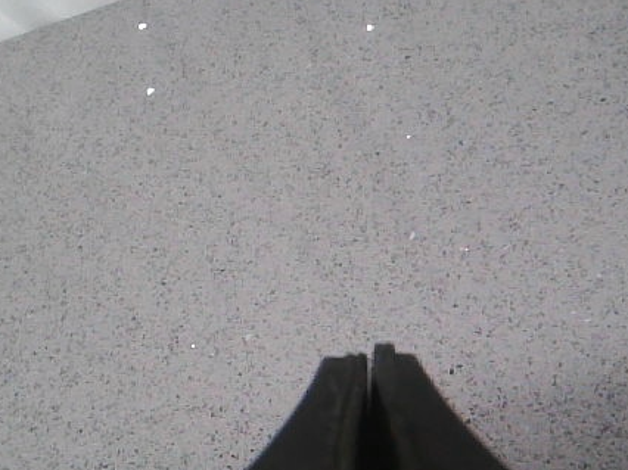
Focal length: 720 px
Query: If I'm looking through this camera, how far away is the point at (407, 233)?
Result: 17.3 inches
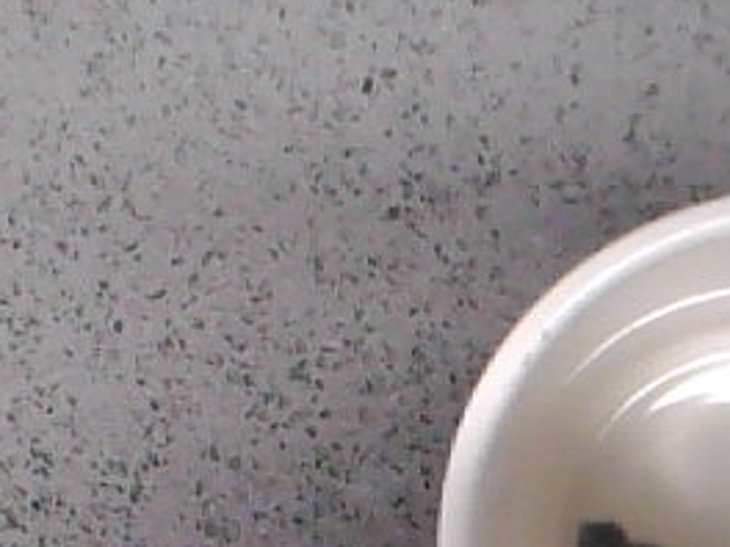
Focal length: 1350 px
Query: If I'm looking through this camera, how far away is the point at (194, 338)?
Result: 11.1 inches
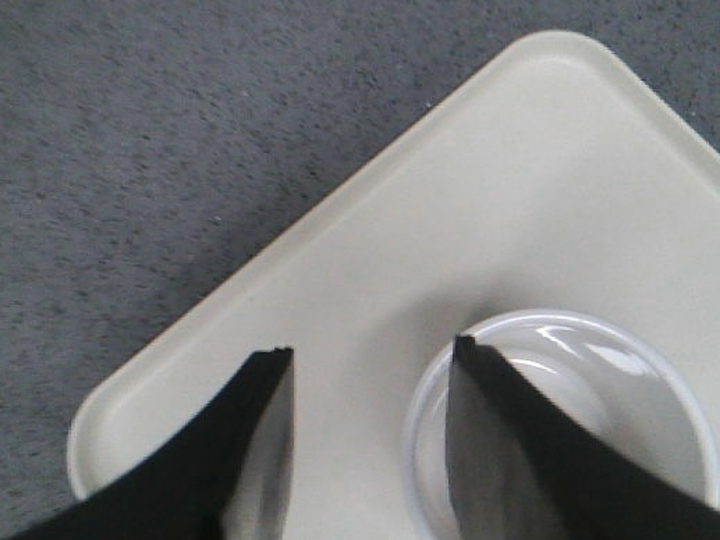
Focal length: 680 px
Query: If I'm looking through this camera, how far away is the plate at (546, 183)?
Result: 12.2 inches
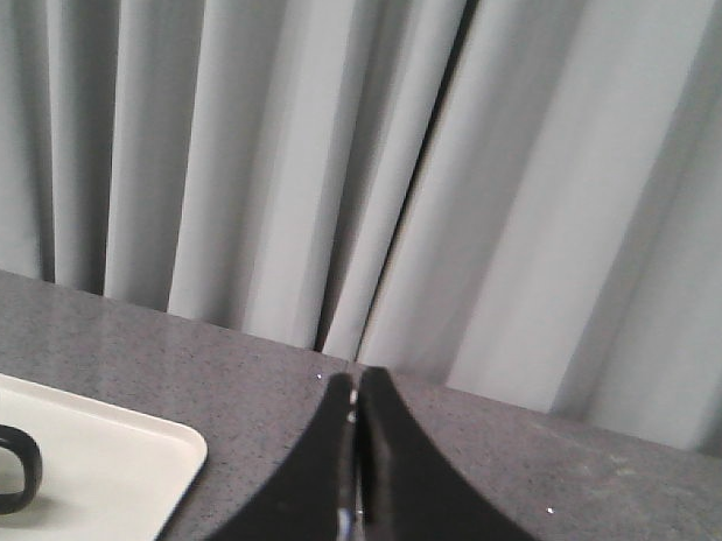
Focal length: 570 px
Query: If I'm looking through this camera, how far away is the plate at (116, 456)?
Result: 18.2 inches
